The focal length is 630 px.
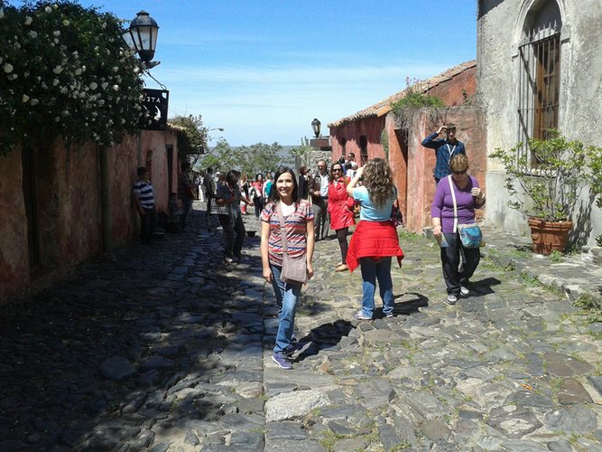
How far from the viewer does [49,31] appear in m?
7.25

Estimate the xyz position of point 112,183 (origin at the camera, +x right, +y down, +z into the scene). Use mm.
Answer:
(-3291, -748, 11062)

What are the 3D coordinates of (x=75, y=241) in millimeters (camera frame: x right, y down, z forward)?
(-3228, 226, 9070)

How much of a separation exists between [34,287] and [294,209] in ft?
13.1

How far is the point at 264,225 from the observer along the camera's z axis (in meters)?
5.20

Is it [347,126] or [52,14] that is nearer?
[52,14]

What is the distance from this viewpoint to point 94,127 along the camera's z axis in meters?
8.36

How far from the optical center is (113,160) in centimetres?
1112

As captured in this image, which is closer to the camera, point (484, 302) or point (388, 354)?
point (388, 354)

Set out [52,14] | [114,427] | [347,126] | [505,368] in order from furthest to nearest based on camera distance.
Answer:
[347,126], [52,14], [505,368], [114,427]

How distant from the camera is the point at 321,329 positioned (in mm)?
6262

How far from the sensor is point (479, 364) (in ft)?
16.4

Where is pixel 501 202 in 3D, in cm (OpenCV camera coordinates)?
(352, -40, 1113)

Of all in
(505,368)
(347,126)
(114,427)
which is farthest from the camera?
(347,126)

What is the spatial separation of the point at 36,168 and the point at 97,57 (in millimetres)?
1655

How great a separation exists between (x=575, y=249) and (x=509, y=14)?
4335 mm

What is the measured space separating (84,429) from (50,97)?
4.18 m

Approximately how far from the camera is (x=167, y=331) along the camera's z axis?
20.5 ft

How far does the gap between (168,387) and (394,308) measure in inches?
113

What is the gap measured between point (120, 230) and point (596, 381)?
8851 mm

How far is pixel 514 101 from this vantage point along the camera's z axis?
10.6 meters

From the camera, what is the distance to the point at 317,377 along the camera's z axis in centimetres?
493

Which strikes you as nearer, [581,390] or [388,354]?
[581,390]
